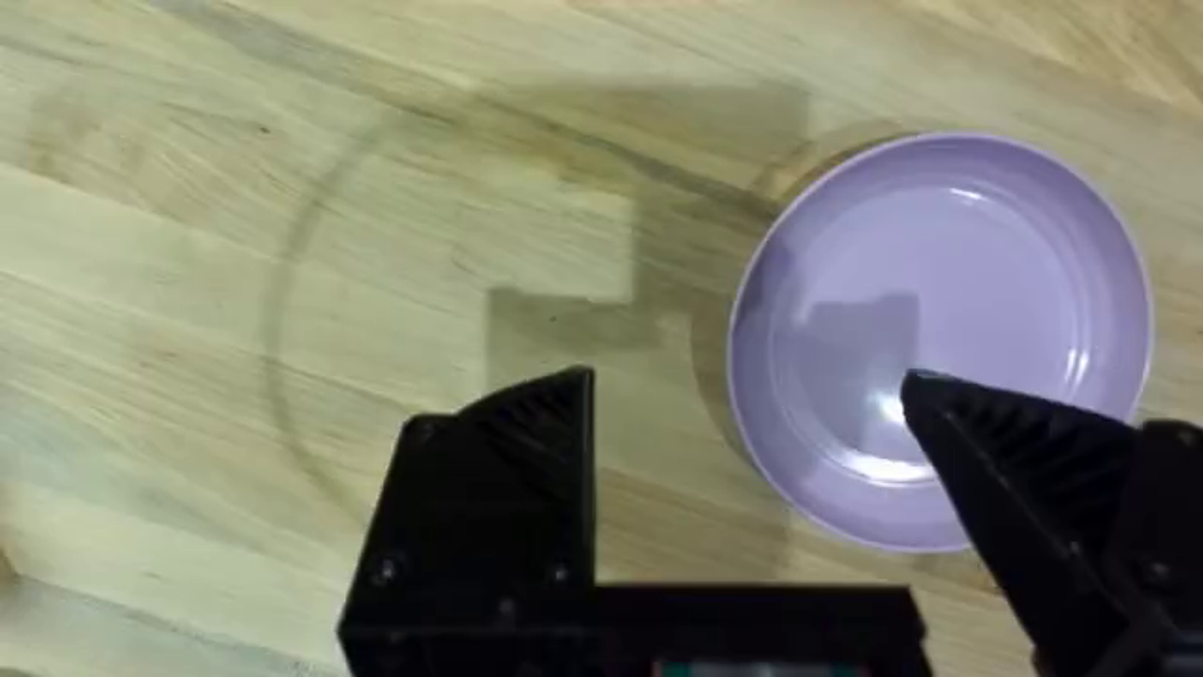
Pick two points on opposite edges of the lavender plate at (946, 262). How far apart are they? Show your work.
Physical span ≈ 17.4 cm
Opposite edges: (761, 467), (1101, 197)
Apparent span = √((1101 - 761)² + (467 - 197)²) = 434 px
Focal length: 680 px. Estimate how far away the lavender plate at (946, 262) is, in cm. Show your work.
Distance = focal length × physical span / apparent span = 680 × 17.4 / 434 = 27.3 cm
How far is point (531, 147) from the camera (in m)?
0.29
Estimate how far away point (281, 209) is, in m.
0.30
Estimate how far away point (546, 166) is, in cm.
29.4
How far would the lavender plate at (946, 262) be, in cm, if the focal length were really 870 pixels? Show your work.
Distance = focal length × physical span / apparent span = 870 × 17.4 / 434 = 34.9 cm
